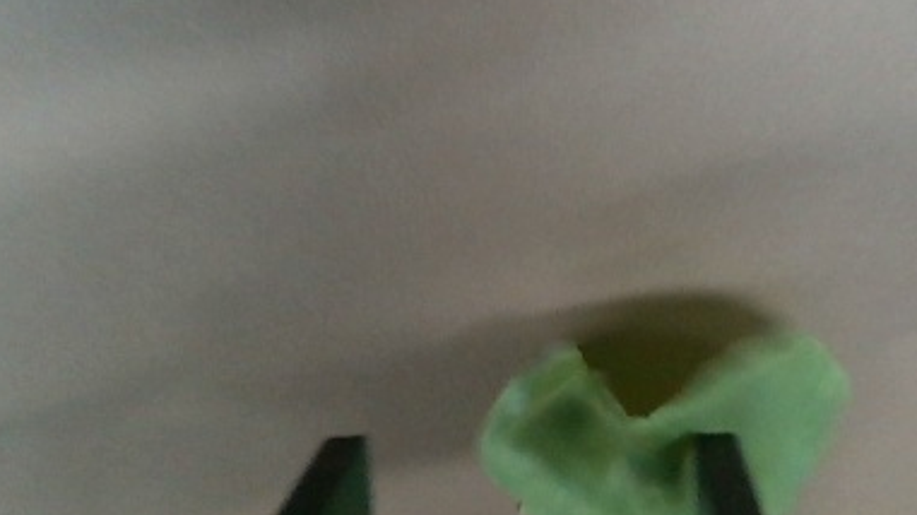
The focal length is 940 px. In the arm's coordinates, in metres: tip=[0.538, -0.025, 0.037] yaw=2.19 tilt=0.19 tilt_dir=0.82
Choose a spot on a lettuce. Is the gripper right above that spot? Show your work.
Lettuce: pixel (648, 480)
Going straight down, the gripper lands at: (531, 464)
Gap right in the image ≈ 0.020 m
Gap up in the image ≈ -0.002 m
Image right, in the arm's axes = (cos(yaw), sin(yaw)) = (cos(2.19), sin(2.19)) = (-0.580, 0.814)
Image up, in the arm's axes = (-sin(yaw), cos(yaw)) = (-0.814, -0.580)
Move = gap right * image right + gap up * image up = 0.020 * (-0.580, 0.814) + (-0.002) * (-0.814, -0.580) = (-0.010, 0.017) m
Goal = tip + move = (0.538, -0.025) + (-0.010, 0.017) = (0.528, -0.008) m
Length of the move = sqrt((-0.010)^2 + 0.017^2) = 0.01972 m
Lined up (within 0.02 m)? 0.01972 < 0.02, so yes
